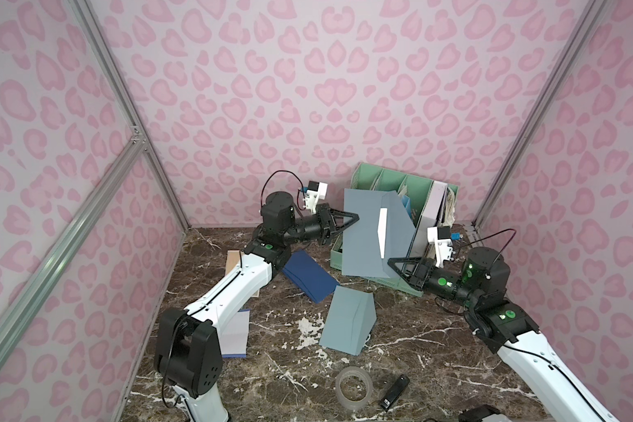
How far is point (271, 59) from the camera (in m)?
0.836
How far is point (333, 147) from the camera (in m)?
1.029
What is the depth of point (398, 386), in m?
0.834
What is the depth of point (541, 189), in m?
0.942
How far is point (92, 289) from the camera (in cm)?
78.1
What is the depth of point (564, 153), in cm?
85.1
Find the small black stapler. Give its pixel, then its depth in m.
(394, 394), 0.796 m
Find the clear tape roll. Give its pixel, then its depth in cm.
(357, 370), 82.7 cm
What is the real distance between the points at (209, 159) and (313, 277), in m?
0.541
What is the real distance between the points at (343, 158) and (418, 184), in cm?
26.5
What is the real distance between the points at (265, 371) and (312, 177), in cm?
66.7
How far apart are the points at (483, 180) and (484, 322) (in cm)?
77.5
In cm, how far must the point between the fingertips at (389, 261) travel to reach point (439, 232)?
12.2
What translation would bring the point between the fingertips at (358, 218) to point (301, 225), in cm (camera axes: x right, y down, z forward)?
-13.2, 2.2, -5.0
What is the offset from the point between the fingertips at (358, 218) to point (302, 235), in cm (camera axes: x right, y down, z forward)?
-13.0, 4.4, -4.6
